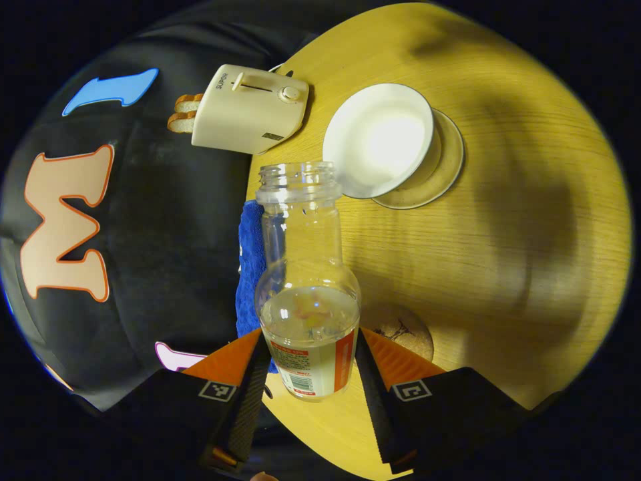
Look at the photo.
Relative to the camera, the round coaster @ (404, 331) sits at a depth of 14.7 centimetres.
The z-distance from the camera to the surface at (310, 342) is 9.3 centimetres.
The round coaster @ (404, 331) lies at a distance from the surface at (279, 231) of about 13.2 centimetres.
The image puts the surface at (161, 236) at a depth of 36.7 centimetres.
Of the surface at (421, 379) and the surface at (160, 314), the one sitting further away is the surface at (160, 314).
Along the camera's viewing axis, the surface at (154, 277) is 35.8 centimetres out.
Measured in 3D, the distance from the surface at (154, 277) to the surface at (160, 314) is 10.2 centimetres.
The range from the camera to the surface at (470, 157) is 11.3 centimetres.
